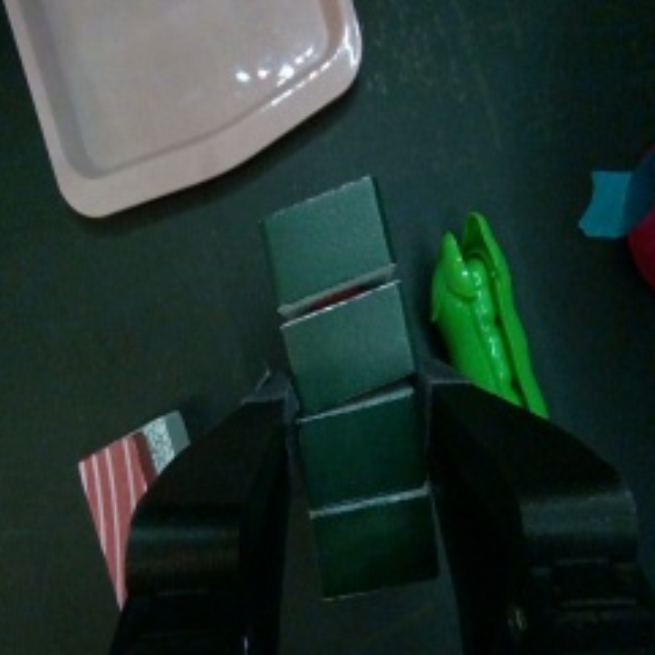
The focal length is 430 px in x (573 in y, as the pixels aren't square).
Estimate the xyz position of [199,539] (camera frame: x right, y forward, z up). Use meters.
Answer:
(-0.021, 0.071, -0.026)

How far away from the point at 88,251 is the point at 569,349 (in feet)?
0.749

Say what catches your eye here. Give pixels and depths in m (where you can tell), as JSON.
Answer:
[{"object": "dark green segmented block", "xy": [338, 267]}, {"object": "green sushi roll", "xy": [485, 316], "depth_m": 0.177}]

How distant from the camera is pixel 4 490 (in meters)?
0.193

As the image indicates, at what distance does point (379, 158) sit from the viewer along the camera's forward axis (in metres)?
0.203

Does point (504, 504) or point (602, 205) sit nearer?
point (504, 504)

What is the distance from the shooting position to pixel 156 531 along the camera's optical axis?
2.81 inches

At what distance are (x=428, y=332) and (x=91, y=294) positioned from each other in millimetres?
157

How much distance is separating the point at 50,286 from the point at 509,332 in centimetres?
20.7

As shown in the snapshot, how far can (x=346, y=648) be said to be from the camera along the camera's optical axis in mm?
193

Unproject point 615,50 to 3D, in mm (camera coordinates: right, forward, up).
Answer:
(143, 207, 103)

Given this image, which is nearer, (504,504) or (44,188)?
(504,504)

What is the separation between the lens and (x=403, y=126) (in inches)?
8.02

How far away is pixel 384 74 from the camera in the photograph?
8.05 inches

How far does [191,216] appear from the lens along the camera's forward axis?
0.201m

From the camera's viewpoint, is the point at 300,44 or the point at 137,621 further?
the point at 300,44

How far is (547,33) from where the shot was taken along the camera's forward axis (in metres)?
0.208

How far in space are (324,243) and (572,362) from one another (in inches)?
5.65
